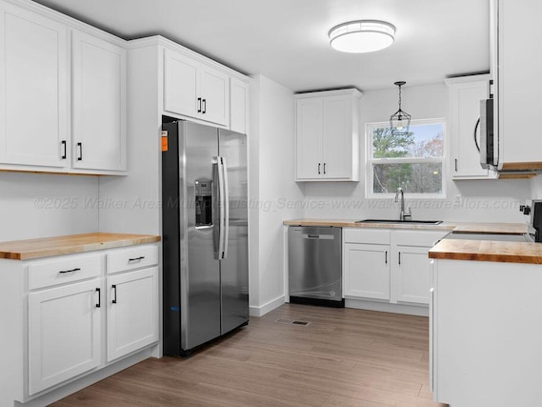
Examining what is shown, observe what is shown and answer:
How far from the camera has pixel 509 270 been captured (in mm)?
2112

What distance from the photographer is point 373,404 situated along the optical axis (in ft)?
8.43

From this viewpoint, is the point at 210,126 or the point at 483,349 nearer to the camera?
the point at 483,349

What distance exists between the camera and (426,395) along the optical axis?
2.68 meters

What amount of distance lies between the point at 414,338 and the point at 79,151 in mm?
3005

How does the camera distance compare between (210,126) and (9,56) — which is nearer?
(9,56)

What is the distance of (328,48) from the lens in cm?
380

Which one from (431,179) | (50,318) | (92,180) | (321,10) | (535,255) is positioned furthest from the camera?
(431,179)

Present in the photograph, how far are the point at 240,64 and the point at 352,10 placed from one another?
148 cm

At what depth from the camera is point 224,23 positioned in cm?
325

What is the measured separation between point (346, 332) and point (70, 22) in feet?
10.5

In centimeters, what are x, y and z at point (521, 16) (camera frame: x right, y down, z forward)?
(115, -86, 206)

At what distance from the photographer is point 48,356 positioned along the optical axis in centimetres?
255

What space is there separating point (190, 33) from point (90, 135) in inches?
42.5

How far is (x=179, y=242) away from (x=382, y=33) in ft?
6.95

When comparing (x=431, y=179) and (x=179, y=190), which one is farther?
(x=431, y=179)

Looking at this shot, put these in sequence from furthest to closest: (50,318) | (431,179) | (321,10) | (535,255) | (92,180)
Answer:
(431,179), (92,180), (321,10), (50,318), (535,255)

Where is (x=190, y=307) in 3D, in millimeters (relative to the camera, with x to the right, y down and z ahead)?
(-597, 775, 3378)

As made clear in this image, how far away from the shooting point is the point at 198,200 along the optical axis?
3.48m

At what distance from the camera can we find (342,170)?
17.1 feet

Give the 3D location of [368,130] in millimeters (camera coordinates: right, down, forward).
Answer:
(1173, -885, 5436)

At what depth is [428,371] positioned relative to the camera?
10.1 feet

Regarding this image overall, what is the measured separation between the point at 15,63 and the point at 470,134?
3.99 m
